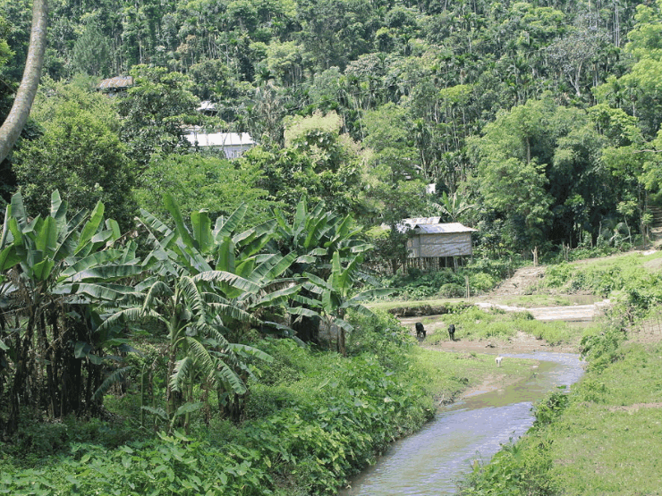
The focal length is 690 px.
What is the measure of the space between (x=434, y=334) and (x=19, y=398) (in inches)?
800

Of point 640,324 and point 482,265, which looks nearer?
point 640,324

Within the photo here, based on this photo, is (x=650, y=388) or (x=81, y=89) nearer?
(x=650, y=388)

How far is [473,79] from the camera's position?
66795mm

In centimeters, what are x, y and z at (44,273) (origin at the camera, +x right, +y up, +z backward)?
(-371, -34, -893)

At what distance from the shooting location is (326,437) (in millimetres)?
11055

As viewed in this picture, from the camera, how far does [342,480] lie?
1101 cm

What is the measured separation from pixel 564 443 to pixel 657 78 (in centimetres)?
4434

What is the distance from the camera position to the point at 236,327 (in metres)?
11.8

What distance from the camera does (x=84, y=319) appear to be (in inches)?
385

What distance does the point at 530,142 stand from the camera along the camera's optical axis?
48.9 meters

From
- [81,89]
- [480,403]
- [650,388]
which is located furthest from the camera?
[81,89]

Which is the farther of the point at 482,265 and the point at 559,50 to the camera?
the point at 559,50

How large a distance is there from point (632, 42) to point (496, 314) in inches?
1569

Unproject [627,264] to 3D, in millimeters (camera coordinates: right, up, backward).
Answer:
(16223, -881, -37562)

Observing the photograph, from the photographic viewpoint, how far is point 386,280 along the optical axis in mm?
41200

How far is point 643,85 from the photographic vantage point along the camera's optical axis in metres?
48.6

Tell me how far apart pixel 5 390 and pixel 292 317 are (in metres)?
8.26

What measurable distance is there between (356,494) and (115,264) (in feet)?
16.6

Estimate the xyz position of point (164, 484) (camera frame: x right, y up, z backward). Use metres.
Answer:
(-1.90, -2.70, -7.84)

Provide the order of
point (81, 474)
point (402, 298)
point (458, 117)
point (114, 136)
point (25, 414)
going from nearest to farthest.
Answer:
point (81, 474) < point (25, 414) < point (114, 136) < point (402, 298) < point (458, 117)

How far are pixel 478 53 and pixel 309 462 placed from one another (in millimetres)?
71350

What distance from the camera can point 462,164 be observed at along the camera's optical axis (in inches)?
2340
